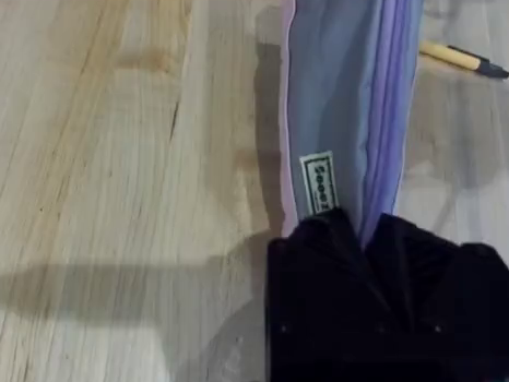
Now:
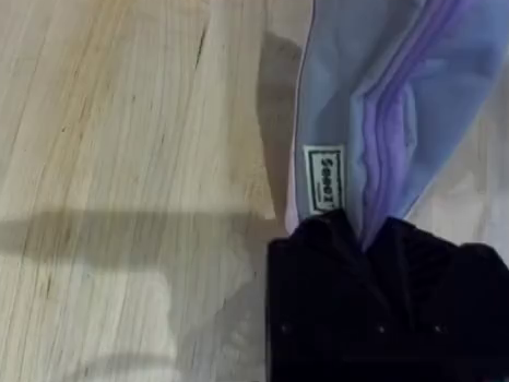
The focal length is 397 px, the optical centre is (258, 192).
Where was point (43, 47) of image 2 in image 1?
[21, 130]
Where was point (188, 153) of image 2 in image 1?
[165, 222]
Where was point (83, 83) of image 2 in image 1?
[61, 162]
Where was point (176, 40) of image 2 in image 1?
[150, 115]
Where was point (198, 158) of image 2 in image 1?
[175, 227]
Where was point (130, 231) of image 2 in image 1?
[110, 306]
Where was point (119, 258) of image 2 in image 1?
[99, 334]
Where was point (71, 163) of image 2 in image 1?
[49, 241]
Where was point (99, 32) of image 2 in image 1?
[76, 112]
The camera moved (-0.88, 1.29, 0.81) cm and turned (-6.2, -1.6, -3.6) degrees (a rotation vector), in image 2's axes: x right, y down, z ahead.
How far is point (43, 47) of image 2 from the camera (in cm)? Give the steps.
Match in image 1: (21, 130)
Lens distortion: small
Without the rotation = (21, 130) rotated by (6.2, 1.6, 3.6) degrees = (36, 72)
Shift in y = 72 - 47 = 25 px
Pixels from centre = 72 - 192 = -120 px
Depth = (focal length * move down - pixels from centre * move ahead) / shift = (397 * 1.29 - (-120) * 0.81) / 25 = (512.13 - (-97.2)) / 25 = 609.33 / 25 = 24.4 cm
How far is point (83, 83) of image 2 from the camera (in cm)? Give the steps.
Match in image 1: (61, 162)
Lens distortion: small
Without the rotation = (61, 162) rotated by (6.2, 1.6, 3.6) degrees = (75, 107)
Shift in y = 107 - 83 = 24 px
Pixels from centre = 107 - 192 = -85 px
Depth = (focal length * move down - pixels from centre * move ahead) / shift = (397 * 1.29 - (-85) * 0.81) / 24 = (512.13 - (-68.85)) / 24 = 580.98 / 24 = 24.2 cm
